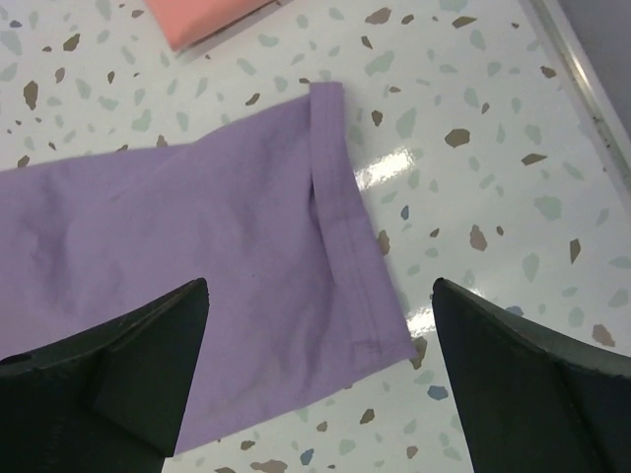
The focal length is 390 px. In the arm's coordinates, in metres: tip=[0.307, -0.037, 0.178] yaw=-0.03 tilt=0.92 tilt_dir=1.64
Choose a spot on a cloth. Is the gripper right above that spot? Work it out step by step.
Cloth: at (252, 209)
Spot straight below the gripper: (346, 271)
Offset right in the picture ≈ -0.076 m
Offset up in the picture ≈ 0.051 m
Picture right, in the arm's axes = (cos(yaw), sin(yaw)) = (cos(-0.03), sin(-0.03)) = (1.000, -0.030)
Picture up, in the arm's axes = (-sin(yaw), cos(yaw)) = (0.030, 1.000)
Move = offset right · picture right + offset up · picture up = -0.076 · (1.000, -0.030) + 0.051 · (0.030, 1.000) = (-0.074, 0.053) m
Target = tip + move = (0.307, -0.037) + (-0.074, 0.053) = (0.233, 0.016) m
Length of the move = √((-0.074)² + 0.053²) = 0.091 m
Lined up (within 0.02 m)? 0.091 ≥ 0.02, so no
